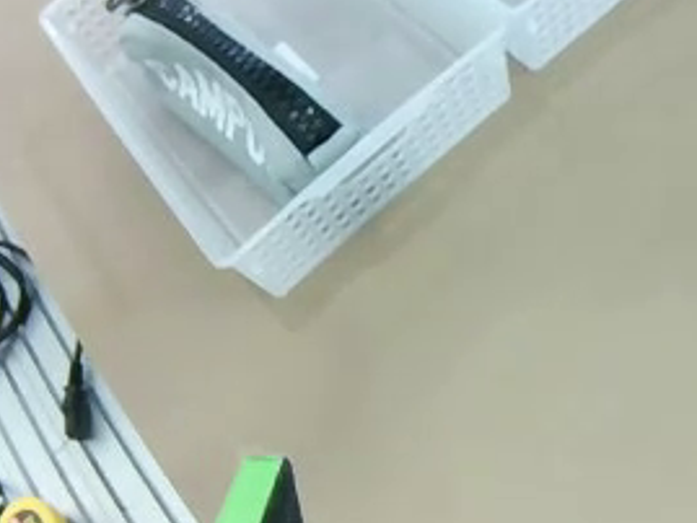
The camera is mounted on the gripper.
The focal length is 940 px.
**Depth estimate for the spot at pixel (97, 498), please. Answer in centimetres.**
71.8 centimetres

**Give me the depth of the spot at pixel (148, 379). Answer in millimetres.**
583 millimetres

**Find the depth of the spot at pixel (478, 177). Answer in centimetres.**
56.1 centimetres

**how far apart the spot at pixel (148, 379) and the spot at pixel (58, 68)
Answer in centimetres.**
29.9 centimetres

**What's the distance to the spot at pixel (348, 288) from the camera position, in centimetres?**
55.9 centimetres

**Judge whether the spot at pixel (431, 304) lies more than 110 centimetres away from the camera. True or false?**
False

